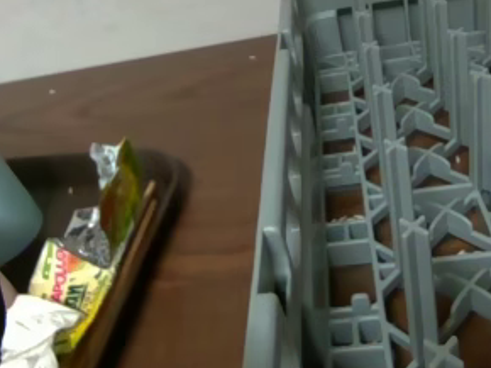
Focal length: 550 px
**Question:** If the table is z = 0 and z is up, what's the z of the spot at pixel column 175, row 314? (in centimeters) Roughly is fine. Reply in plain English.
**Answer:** It's 0 centimetres up.

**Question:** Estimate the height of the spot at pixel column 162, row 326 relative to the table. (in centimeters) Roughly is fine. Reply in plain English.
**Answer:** It's 0 centimetres up.

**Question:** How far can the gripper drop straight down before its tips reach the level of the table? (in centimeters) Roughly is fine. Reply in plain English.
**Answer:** The drop is 16 centimetres.

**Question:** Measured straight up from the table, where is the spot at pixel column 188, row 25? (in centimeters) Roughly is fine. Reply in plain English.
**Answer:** It's 3 centimetres up.

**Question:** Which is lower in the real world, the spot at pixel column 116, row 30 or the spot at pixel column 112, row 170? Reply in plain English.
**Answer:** The spot at pixel column 116, row 30 is lower.

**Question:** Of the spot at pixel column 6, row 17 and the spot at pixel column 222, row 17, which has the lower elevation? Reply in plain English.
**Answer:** The spot at pixel column 222, row 17 is lower.

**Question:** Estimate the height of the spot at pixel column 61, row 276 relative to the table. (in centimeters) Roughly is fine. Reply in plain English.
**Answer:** Its height is 3 centimetres.

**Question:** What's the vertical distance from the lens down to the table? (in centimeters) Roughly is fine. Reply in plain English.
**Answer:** It's 24 centimetres up.

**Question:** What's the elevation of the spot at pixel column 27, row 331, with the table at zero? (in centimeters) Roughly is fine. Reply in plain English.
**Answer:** It's 3 centimetres up.

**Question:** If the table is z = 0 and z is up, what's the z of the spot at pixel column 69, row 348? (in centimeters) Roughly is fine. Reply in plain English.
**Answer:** It's 2 centimetres up.

